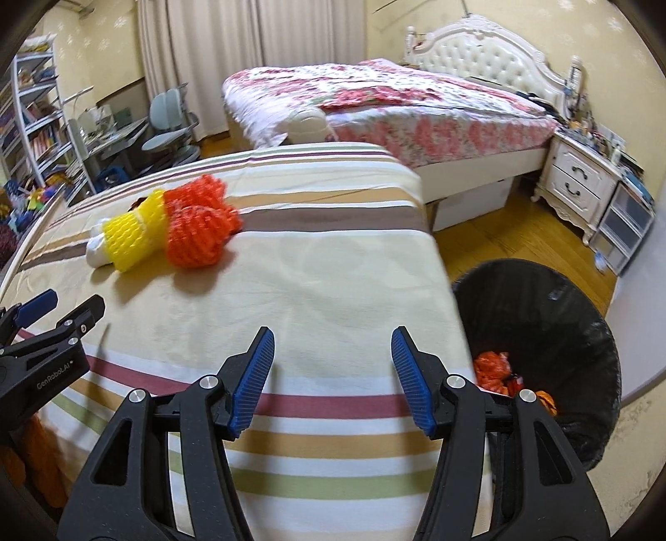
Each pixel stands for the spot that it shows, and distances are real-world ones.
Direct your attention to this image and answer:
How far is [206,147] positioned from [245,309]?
271.8 centimetres

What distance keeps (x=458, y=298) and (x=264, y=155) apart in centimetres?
29.7

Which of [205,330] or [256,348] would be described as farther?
[205,330]

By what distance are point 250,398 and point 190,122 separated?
2624 millimetres

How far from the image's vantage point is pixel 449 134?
2.330 ft

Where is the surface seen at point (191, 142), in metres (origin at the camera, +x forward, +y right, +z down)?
(2.185, -1.517, -1.348)

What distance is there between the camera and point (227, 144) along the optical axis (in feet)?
7.220

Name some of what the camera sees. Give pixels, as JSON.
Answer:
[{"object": "orange nets", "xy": [200, 233]}, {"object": "white nightstand", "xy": [579, 183]}, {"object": "black-lined bin", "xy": [554, 333]}]

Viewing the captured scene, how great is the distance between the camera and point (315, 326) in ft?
0.463

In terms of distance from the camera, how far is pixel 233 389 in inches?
2.83

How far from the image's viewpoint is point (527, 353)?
0.258 m

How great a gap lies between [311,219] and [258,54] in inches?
111.62

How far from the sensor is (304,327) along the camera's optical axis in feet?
0.463

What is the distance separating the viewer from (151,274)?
173 mm

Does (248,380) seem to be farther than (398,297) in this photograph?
No

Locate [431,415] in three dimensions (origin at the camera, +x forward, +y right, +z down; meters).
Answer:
(0.064, 0.029, 0.044)

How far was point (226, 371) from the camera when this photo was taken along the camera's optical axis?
0.264 feet

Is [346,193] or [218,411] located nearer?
[218,411]
